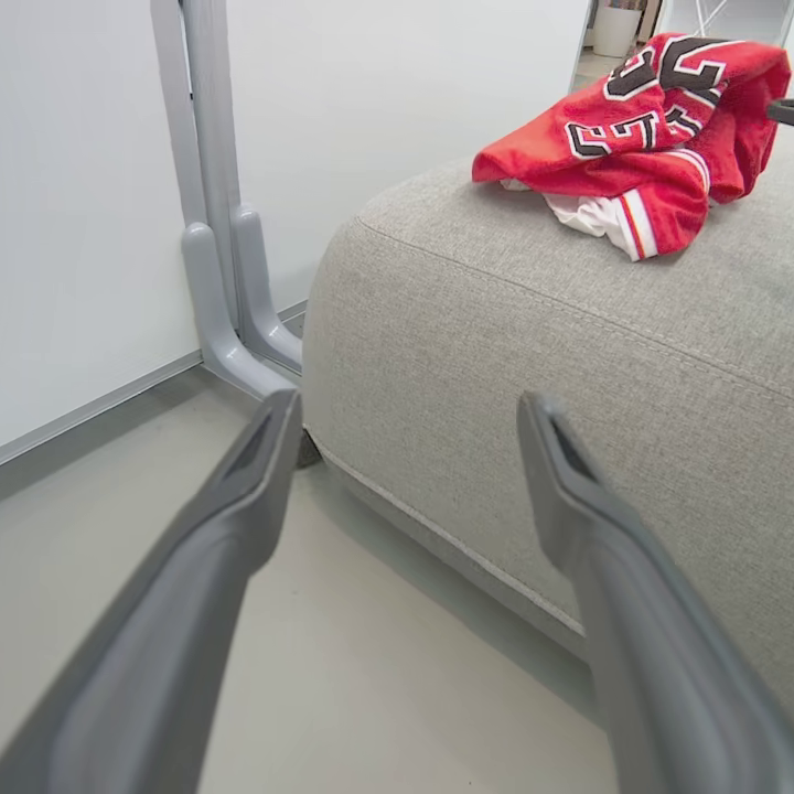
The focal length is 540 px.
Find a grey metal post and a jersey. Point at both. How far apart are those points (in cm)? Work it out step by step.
Grey metal post: at (216, 221), depth ≈ 60.2 cm
Jersey: at (634, 142), depth ≈ 32.5 cm
Gap across the image ≈ 34.4 cm
Depth gap = 60.2 - 32.5 = 27.7 cm
Total distance = √(gap across the image² + depth gap²) = √(34.4² + 27.7²) = 44.2 cm
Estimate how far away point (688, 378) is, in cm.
28.3
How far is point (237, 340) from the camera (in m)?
0.658
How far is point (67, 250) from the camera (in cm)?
48.6
